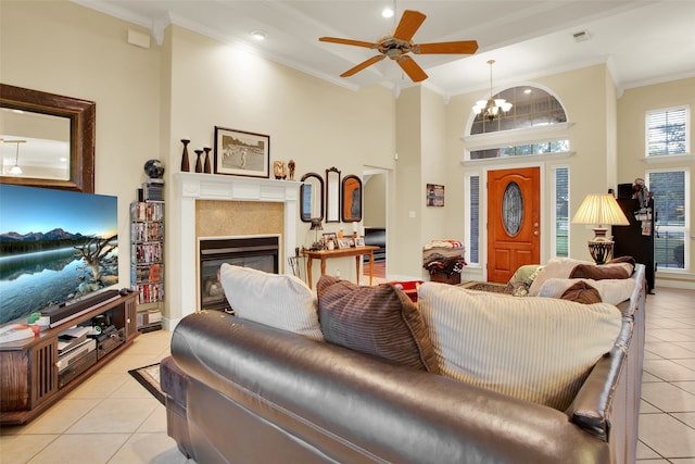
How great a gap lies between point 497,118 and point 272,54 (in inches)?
160

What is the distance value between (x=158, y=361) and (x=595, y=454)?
3.19 meters

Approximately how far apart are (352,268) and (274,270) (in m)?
1.57

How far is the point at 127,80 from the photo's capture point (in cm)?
382

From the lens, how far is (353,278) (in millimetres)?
6156

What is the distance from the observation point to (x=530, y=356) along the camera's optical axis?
1.00 m

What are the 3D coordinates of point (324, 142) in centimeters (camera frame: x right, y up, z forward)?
(-34, 128, 548)

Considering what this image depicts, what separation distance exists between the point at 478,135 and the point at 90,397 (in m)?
6.51

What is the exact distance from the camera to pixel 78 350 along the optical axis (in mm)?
2635

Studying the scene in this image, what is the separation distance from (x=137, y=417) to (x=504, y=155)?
6.36 m

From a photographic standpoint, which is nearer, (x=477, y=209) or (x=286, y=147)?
(x=286, y=147)

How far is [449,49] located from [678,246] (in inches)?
217

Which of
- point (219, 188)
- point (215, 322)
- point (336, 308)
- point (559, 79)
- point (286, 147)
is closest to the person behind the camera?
point (336, 308)

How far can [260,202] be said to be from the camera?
471cm

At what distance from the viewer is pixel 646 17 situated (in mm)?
4441

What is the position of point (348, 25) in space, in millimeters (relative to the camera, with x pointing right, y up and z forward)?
(6, 2428, 4492)

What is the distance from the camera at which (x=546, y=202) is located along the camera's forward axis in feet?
20.4

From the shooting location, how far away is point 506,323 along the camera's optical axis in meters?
1.04

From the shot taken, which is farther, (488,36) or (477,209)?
(477,209)

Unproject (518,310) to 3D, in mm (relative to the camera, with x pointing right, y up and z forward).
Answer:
(469, -214, 1046)

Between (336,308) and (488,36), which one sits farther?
(488,36)

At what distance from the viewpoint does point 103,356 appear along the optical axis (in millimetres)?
2912

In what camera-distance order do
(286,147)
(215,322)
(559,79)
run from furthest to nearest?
(559,79)
(286,147)
(215,322)
